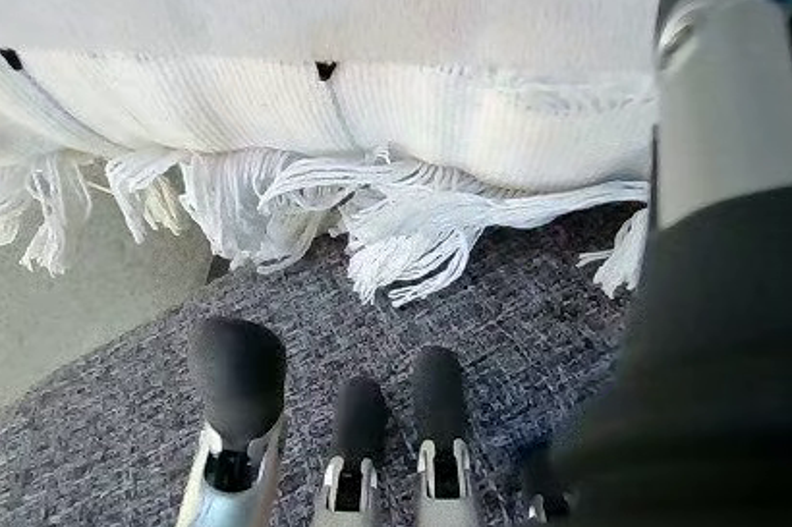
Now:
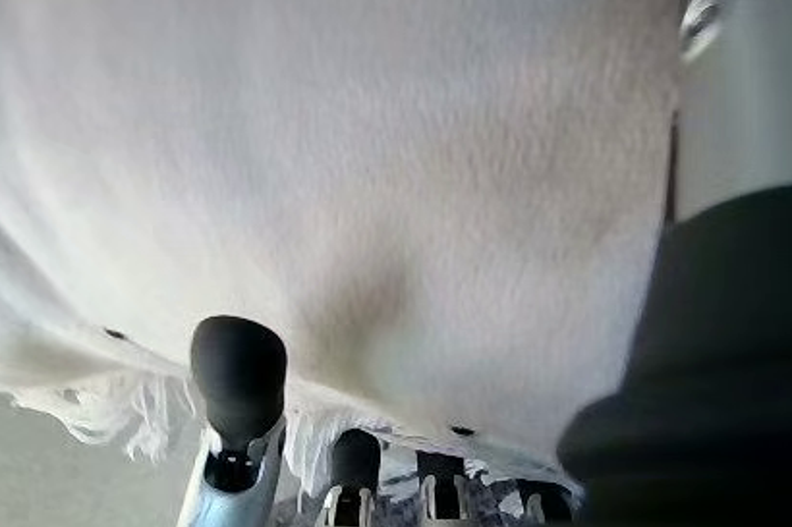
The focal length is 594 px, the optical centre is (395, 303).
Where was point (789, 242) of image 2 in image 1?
on the gripper
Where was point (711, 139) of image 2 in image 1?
on the gripper
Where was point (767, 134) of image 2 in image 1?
on the gripper
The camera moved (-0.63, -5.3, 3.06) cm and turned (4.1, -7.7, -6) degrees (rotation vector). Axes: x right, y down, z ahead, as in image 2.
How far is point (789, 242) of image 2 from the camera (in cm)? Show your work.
In image 1: it moves with the camera, so can't triangulate
Depth by eye ≈ 4.8 cm
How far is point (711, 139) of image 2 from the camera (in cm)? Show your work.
In image 1: it moves with the camera, so can't triangulate
Depth by eye ≈ 5.7 cm
